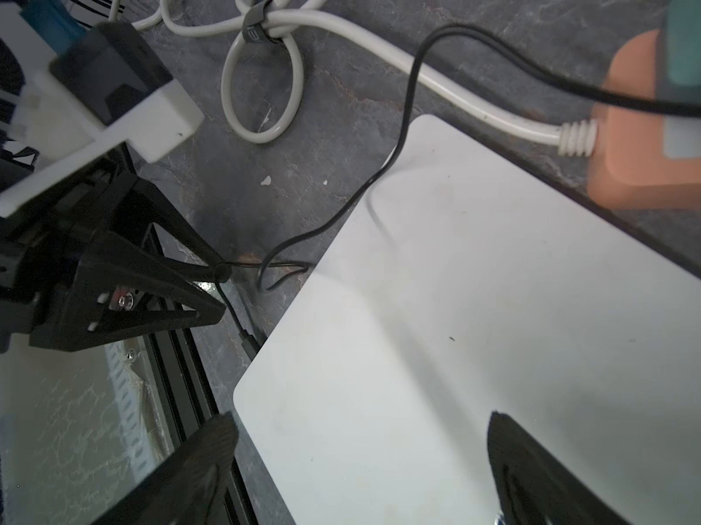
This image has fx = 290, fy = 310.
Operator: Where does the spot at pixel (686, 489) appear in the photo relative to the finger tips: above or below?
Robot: Below
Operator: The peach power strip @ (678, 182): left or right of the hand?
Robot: Right
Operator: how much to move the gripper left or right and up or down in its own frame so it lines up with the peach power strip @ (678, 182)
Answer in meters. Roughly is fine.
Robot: Right 0.10m, then up 0.07m
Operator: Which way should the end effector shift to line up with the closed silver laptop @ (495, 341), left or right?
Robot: Right
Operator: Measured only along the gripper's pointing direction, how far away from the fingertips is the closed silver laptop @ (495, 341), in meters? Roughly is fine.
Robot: Approx. 0.04m
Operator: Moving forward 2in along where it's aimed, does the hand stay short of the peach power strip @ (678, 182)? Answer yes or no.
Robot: No
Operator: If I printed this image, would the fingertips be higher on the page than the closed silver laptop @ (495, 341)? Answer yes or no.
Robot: No
